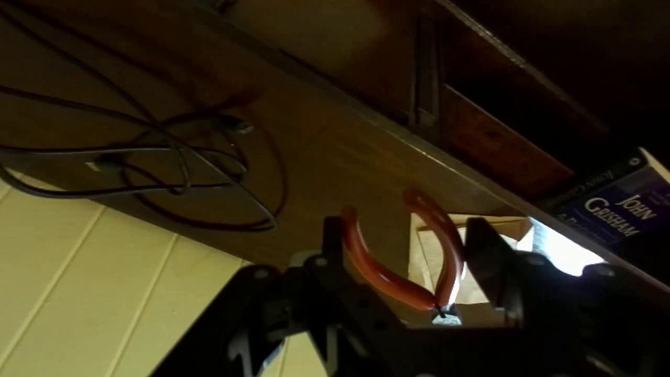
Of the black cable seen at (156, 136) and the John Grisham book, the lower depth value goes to the black cable.
